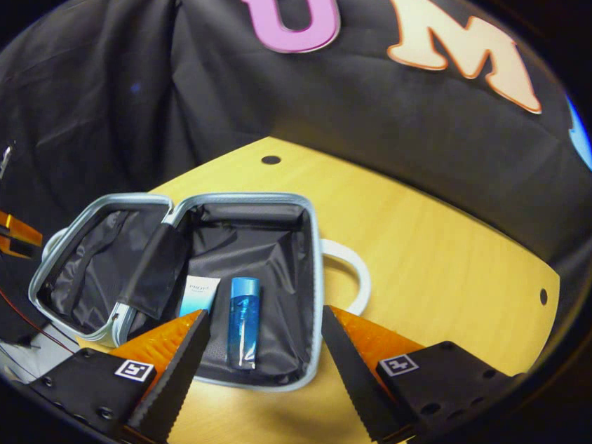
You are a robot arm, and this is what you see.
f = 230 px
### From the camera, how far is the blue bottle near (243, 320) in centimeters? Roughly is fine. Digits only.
25

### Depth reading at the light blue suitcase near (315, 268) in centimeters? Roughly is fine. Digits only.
27

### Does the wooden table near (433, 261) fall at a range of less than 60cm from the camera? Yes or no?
yes

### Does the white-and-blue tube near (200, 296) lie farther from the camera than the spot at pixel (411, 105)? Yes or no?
no

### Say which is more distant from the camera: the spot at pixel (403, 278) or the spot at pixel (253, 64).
spot at pixel (253, 64)

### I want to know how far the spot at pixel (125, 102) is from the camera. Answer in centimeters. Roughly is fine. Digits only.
51

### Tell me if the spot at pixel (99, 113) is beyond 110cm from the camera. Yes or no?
no

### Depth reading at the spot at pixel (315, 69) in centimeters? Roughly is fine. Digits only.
43

